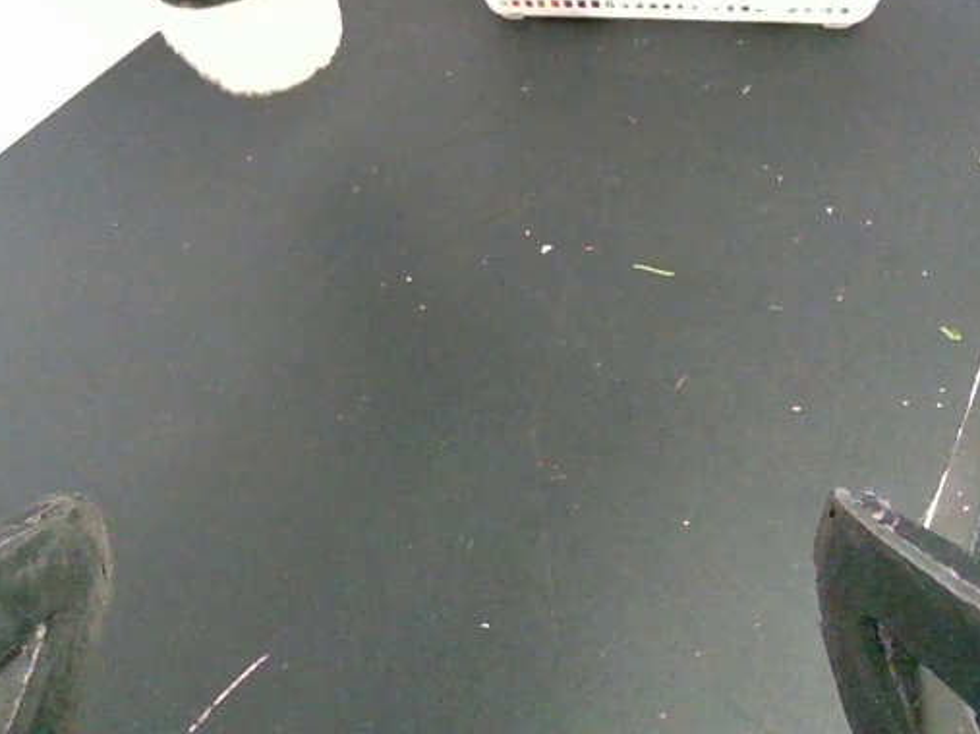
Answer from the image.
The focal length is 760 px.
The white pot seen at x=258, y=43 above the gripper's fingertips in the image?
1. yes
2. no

1. yes

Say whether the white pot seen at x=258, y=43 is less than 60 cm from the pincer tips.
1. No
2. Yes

2. Yes

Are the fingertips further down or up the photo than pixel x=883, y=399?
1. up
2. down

2. down

